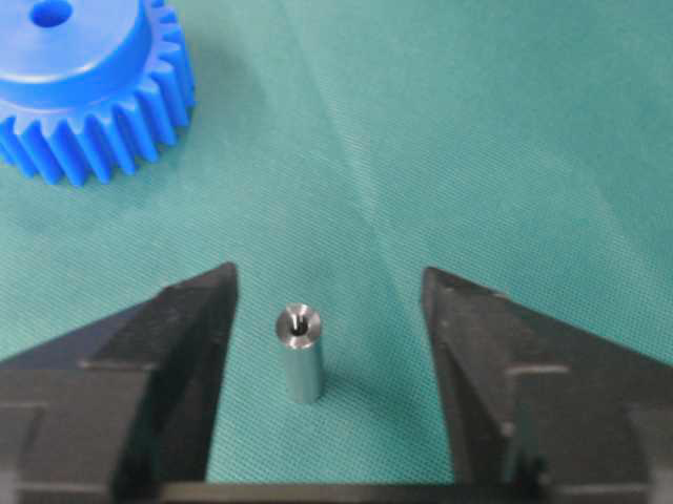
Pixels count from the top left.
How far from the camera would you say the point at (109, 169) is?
About 24.1 cm.
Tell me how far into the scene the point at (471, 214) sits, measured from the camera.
I'd say 23.6 cm.
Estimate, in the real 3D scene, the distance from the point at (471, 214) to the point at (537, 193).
2.6 cm
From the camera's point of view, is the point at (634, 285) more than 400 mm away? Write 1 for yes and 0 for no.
0
